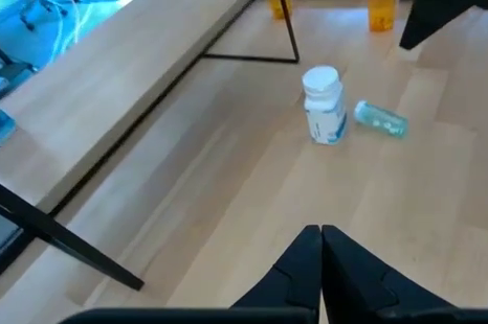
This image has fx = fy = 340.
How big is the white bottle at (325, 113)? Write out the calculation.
True size ≈ 9.1 cm
Edges: (320, 66), (329, 143)
Size in pixels = √((329 - 320)² + (143 - 66)²) = 78 px
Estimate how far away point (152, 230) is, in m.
0.41
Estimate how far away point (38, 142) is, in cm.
30.6
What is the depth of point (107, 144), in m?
0.30
